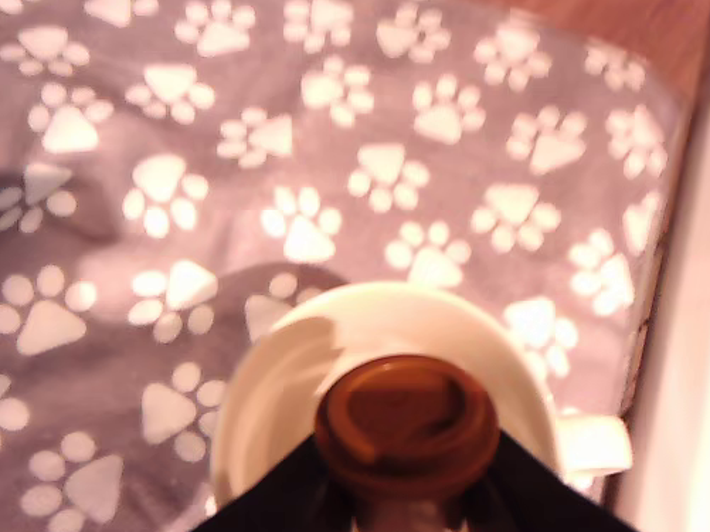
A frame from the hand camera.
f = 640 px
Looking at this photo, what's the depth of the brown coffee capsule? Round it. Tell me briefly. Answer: Close to 0.10 m.
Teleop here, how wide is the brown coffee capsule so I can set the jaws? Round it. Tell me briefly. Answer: I'd put it at 0.03 m.
